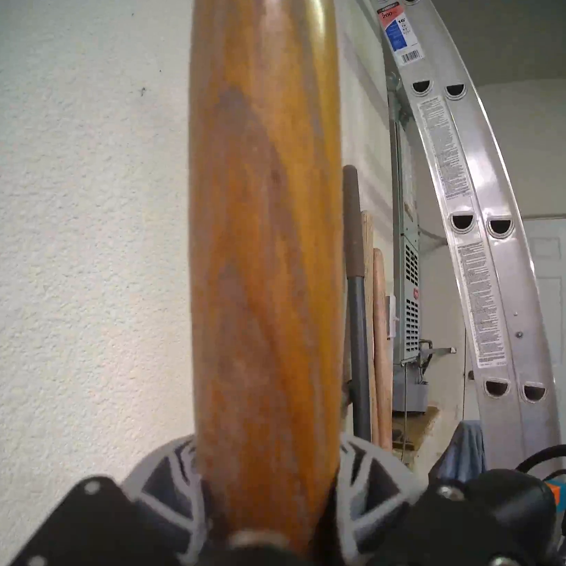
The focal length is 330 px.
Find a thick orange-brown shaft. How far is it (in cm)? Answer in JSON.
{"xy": [264, 86], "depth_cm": 6.9}
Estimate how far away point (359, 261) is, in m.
0.619
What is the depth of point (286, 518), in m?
0.081
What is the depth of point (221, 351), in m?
0.079
